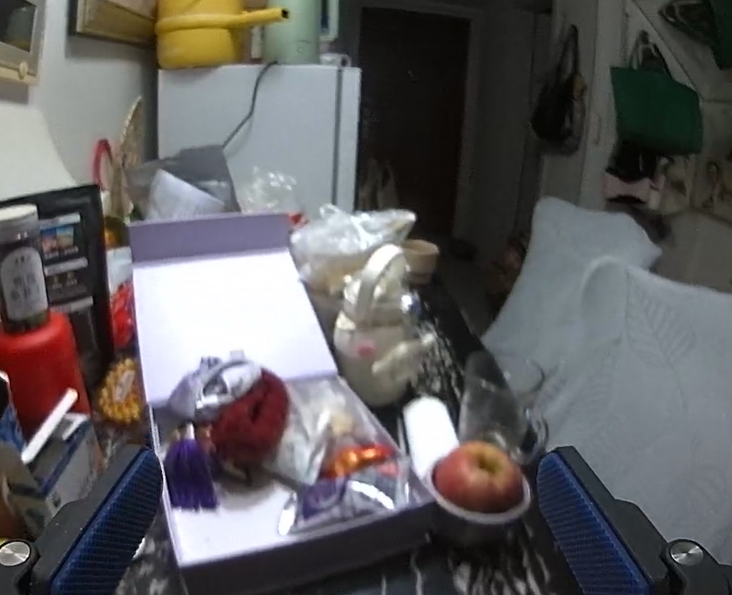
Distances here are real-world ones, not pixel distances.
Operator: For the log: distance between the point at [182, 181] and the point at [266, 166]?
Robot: roughly 47.2 cm
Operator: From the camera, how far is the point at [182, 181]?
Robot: roughly 72.7 cm
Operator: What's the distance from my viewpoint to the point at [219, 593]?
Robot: roughly 32.3 cm
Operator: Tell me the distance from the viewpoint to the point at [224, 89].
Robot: roughly 108.7 cm
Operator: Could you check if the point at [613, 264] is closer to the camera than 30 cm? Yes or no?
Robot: no
